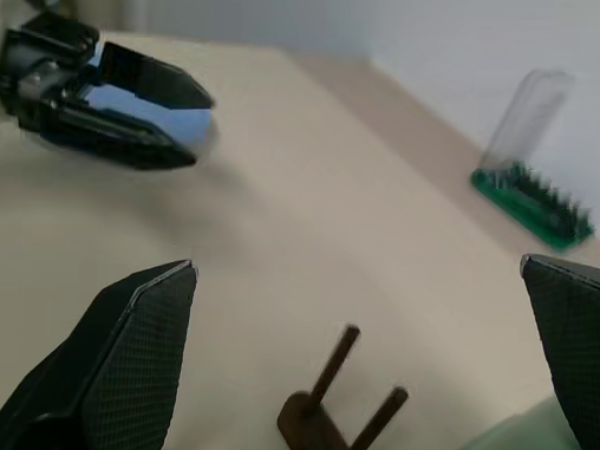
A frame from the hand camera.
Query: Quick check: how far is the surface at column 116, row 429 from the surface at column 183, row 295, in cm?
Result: 3 cm
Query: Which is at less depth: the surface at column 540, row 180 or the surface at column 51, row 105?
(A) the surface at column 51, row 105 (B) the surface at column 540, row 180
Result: (A) the surface at column 51, row 105
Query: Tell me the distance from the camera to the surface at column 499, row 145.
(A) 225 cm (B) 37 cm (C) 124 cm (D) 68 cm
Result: (D) 68 cm
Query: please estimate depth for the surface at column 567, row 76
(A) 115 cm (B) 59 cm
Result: (B) 59 cm
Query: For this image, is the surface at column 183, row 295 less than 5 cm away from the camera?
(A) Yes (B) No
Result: (B) No
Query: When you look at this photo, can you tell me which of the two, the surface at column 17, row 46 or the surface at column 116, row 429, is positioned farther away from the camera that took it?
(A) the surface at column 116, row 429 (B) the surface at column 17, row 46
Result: (B) the surface at column 17, row 46
